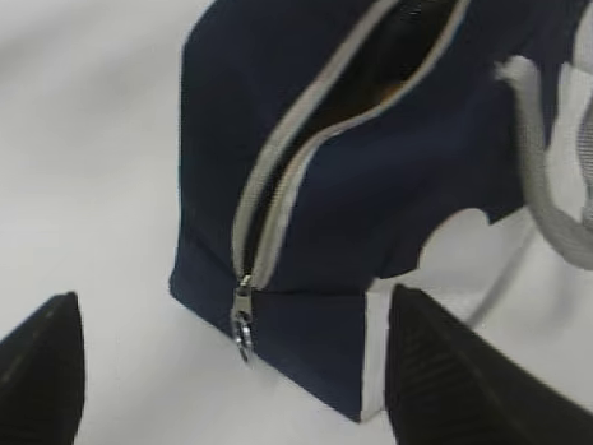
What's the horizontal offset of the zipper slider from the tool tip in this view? Right by 6 millimeters
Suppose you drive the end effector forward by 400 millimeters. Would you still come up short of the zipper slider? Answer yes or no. No
